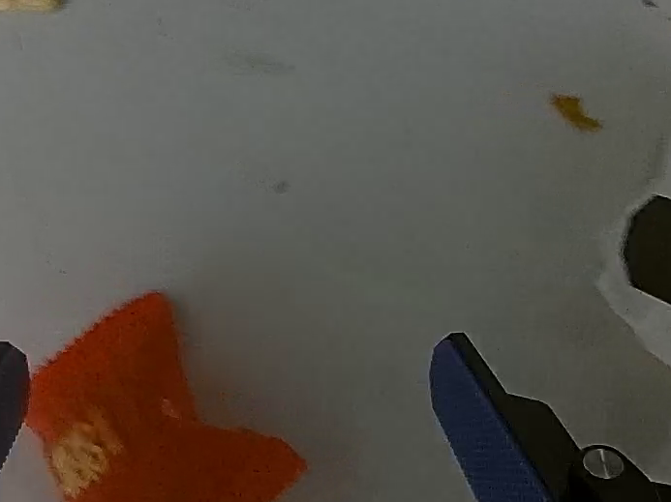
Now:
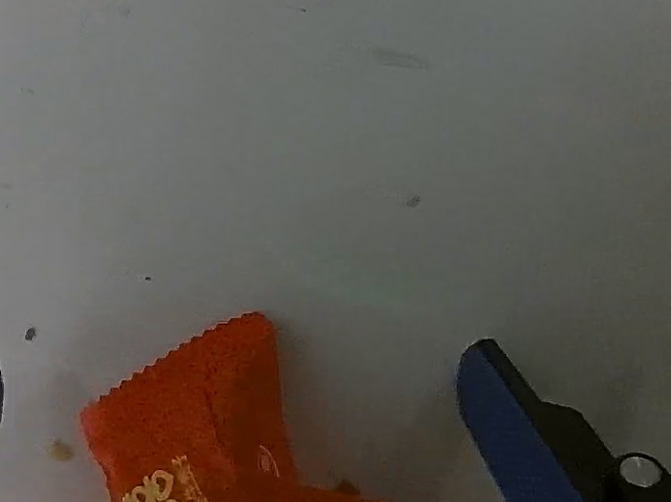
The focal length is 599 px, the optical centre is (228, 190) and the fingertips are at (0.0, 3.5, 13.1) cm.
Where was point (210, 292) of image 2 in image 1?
[116, 279]
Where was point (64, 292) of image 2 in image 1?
out of view
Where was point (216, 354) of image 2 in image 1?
[124, 328]
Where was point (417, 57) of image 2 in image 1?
[287, 64]
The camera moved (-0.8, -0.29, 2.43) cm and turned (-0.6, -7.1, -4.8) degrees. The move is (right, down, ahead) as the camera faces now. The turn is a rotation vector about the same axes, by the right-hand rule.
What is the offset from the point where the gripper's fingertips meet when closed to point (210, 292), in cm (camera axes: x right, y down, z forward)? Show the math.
Match in image 1: (116, 279)
Lens distortion: small
With the camera's turn undone = (116, 279) rotated by (0.6, 7.1, 4.8) degrees = (185, 265)
Shift in y = 265 - 292 = -27 px
Pixels from centre = 265 - 190 = 75 px
Depth = (focal length * move down - pixels from centre * move ahead) / shift = (599 * (-0.29) - 75 * 2.43) / (-27) = (-173.71 - 182.25) / (-27) = -355.96 / (-27) = 13.2 cm
Right of the camera = (x - centre x) * depth / focal length = (210 - 228) * 13.2 / 599 = -0.4 cm
Down from the camera = (y - centre y) * depth / focal length = (292 - 190) * 13.2 / 599 = 2.2 cm
Offset = (right, down, depth) - fingertips = (-0.4, 2.2, 13.2) - (0.0, 3.5, 13.1) = (-0.4, -1.3, 0.1) cm
Would closing now pinch that exact spot? maybe
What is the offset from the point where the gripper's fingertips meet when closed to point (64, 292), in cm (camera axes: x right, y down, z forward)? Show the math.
Match in image 1: out of view, so can't triangulate
Estimated depth ≈ 13.6 cm
Right of the camera ≈ -3.9 cm
Down from the camera ≈ 2.4 cm
Offset = (right, down, depth) - fingertips = (-3.9, 2.4, 13.6) - (0.0, 3.5, 13.1) = (-3.9, -1.1, 0.5) cm
Would closing now pinch that exact spot? maybe
